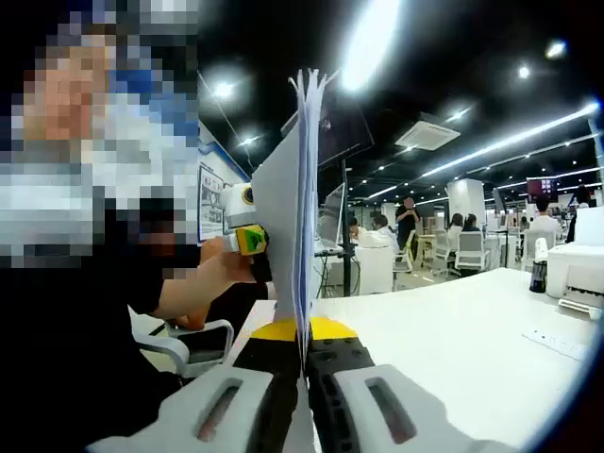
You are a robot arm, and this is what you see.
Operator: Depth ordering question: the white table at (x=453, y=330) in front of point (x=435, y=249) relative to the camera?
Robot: Yes
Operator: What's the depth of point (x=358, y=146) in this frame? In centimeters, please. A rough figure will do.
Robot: ~66 cm
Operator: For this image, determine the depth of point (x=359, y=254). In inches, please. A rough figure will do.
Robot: ~73 in
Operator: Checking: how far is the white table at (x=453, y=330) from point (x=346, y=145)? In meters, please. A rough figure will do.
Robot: ~0.69 m
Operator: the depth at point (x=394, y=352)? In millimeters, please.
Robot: ~275 mm
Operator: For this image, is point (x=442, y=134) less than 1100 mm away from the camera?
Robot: No
